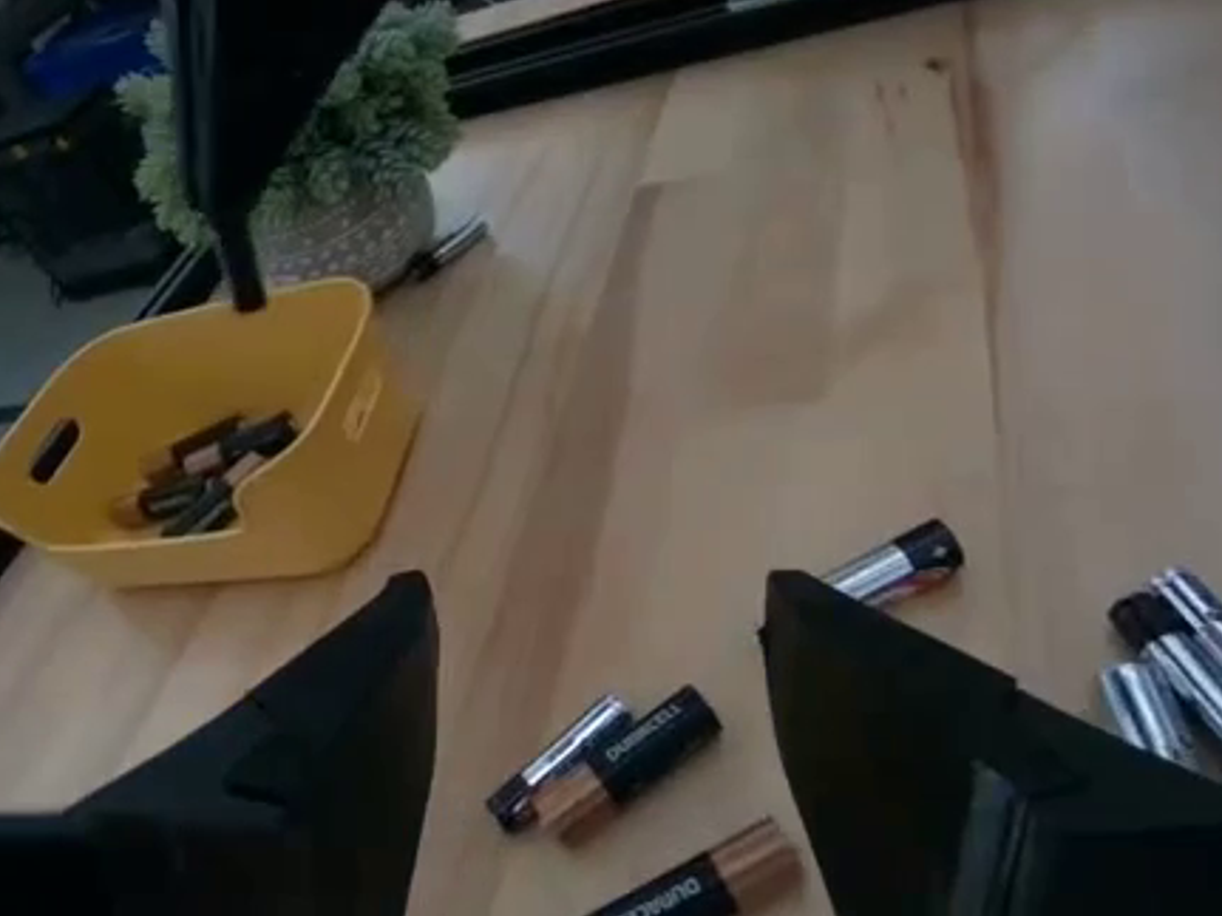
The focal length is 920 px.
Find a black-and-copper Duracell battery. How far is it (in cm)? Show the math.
Position in the image: (579, 801)
Edge pixels: (542, 827), (709, 710)
Size in pixels = √((709 − 542)² + (827 − 710)²) = 204 px
Physical size ≈ 4.8 cm
Distance = focal length × physical size / size in pixels = 920 × 4.8 / 204 = 21.6 cm
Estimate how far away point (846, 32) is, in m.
0.452
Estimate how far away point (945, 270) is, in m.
0.310
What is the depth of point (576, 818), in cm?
21.6
